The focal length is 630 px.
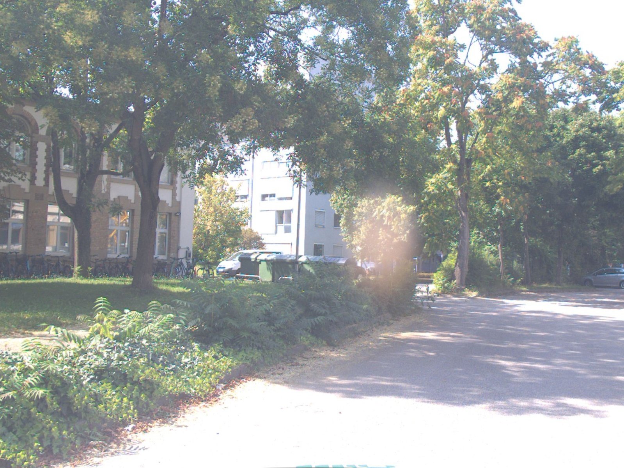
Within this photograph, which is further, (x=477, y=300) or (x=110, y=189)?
(x=110, y=189)

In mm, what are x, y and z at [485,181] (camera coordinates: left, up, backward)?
(-8058, 2316, -29269)

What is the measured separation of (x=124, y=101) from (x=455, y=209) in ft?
73.0

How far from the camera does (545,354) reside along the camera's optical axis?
11.0 m

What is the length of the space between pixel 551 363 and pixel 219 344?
5.46 metres

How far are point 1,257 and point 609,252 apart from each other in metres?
49.0

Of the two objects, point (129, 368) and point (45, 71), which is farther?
point (45, 71)

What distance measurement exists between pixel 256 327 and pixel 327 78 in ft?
17.9

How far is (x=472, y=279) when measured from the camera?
30.1m

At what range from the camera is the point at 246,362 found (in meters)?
7.55

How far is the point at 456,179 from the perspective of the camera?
28.3m

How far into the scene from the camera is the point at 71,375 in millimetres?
4817

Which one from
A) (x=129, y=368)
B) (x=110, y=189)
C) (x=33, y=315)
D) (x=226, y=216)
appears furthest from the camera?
(x=226, y=216)

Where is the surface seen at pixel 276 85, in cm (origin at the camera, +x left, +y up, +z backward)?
(55, 220, -979)

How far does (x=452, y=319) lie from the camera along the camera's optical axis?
54.7 ft

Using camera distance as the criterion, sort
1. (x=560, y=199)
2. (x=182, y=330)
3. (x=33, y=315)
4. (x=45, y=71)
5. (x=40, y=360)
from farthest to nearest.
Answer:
(x=560, y=199) > (x=33, y=315) > (x=45, y=71) > (x=182, y=330) > (x=40, y=360)

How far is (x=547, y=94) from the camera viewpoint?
27979mm

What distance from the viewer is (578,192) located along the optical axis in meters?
36.8

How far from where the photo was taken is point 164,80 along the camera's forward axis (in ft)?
30.6

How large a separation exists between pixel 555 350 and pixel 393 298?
17.5 feet

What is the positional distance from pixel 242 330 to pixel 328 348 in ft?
7.74

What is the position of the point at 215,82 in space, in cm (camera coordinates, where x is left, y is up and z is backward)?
(138, 207, -903)

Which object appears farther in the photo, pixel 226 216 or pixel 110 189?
pixel 226 216
